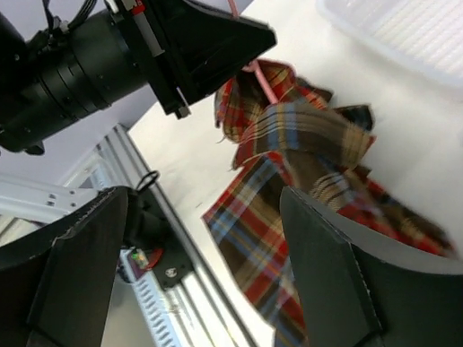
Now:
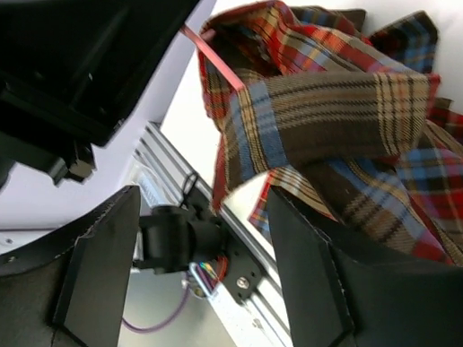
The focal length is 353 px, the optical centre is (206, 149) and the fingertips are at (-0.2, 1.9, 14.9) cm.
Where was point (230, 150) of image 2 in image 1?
[260, 134]
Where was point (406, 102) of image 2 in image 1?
[357, 143]
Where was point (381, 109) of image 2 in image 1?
[345, 142]
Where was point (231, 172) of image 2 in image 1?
[258, 145]
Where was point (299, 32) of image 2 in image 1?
[297, 91]
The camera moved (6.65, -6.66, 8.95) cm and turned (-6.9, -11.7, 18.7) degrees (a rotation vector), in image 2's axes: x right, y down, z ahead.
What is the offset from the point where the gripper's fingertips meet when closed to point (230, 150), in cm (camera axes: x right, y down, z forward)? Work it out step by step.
Same point in image 1: (260, 134)
Lens distortion: small
Corrected for the turn = (260, 134) rotated by (6.9, 11.7, -18.7) degrees = (322, 60)
Disparity in x = 322 - 230 = 92 px
Pixels from centre = 322 - 206 = 116 px
Depth = (focal length * move right - pixels from centre * move ahead) / disparity = (353 * 6.65 - 116 * 8.95) / 92 = (2347.45 - 1038.2) / 92 = 1309.25 / 92 = 14.2 cm
Right of the camera = (x - centre x) * depth / focal length = (230 - 206) * 14.2 / 353 = 1.0 cm
Down from the camera = (y - centre y) * depth / focal length = (150 - 149) * 14.2 / 353 = 0.0 cm
From the fingertips = (right, down, depth) - fingertips = (1.0, 0.0, 14.2) - (-0.2, 1.9, 14.9) = (1.2, -1.9, -0.7) cm
Is that point where the fingertips would close? maybe
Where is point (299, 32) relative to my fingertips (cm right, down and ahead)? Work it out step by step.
Same point in image 1: (297, 91)
Lens distortion: small
Corrected for the turn = (297, 91) rotated by (6.9, 11.7, -18.7) degrees = (348, -1)
Disparity in x = 348 - 299 = 49 px
Pixels from centre = 348 - 206 = 142 px
Depth = (focal length * move right - pixels from centre * move ahead) / disparity = (353 * 6.65 - 142 * 8.95) / 49 = (2347.45 - 1270.9) / 49 = 1076.55 / 49 = 22.0 cm
Right of the camera = (x - centre x) * depth / focal length = (299 - 206) * 22.0 / 353 = 5.8 cm
Down from the camera = (y - centre y) * depth / focal length = (32 - 149) * 22.0 / 353 = -7.3 cm
From the fingertips = (right, down, depth) - fingertips = (5.8, -7.3, 22.0) - (-0.2, 1.9, 14.9) = (6.0, -9.2, 7.1) cm
Is that point where the fingertips would close? no
